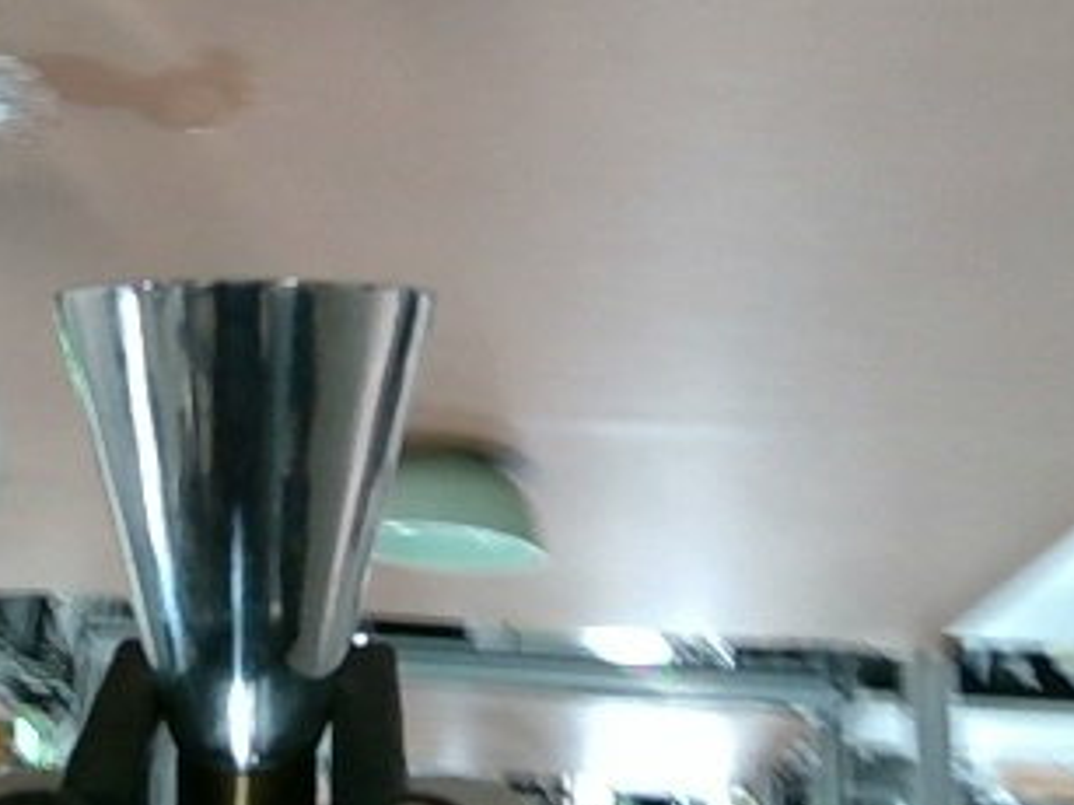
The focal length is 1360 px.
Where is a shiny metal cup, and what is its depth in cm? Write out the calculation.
Position in the image: (243, 400)
Endpoints: (243, 285), (243, 768)
Apparent size = 768 - 285 = 483 px
Actual size ≈ 4.9 cm
Depth = focal length × actual size / apparent size = 1360 × 4.9 / 483 = 13.8 cm
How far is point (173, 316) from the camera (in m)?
0.13
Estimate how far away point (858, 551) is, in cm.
103.7
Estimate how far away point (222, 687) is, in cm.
13.5
